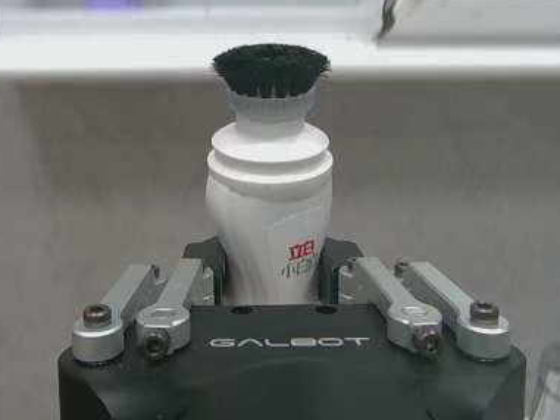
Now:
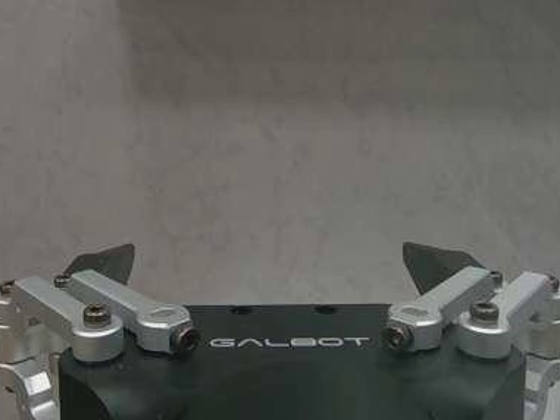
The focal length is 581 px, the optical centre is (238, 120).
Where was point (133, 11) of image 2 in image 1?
[36, 99]
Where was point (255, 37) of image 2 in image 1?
[179, 121]
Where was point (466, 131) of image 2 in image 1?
[416, 208]
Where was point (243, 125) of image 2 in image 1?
[174, 216]
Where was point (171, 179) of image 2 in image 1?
[99, 276]
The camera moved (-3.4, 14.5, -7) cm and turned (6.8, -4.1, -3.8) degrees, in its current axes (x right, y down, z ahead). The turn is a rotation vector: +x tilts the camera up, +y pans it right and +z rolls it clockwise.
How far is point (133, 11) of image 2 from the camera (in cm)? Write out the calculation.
Same point in image 1: (36, 99)
Lens distortion: small
Corrected for the turn = (36, 99) rotated by (-6.8, 4.1, 3.8) degrees = (81, 156)
Disparity in y = 156 − 11 = 145 px
Pixels from centre = 156 − 120 = 36 px
Depth = (focal length × move down − pixels from centre × move ahead) / disparity = (581 × 14.5 − 36 × (-7)) / 145 = (8424.5 − (-252)) / 145 = 8676.5 / 145 = 59.8 cm
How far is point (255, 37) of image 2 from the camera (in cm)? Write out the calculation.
Same point in image 1: (179, 121)
Lens distortion: small
Corrected for the turn = (179, 121) rotated by (-6.8, 4.1, 3.8) degrees = (218, 188)
Disparity in y = 188 − 37 = 151 px
Pixels from centre = 188 − 120 = 68 px
Depth = (focal length × move down − pixels from centre × move ahead) / disparity = (581 × 14.5 − 68 × (-7)) / 151 = (8424.5 − (-476)) / 151 = 8900.5 / 151 = 58.9 cm
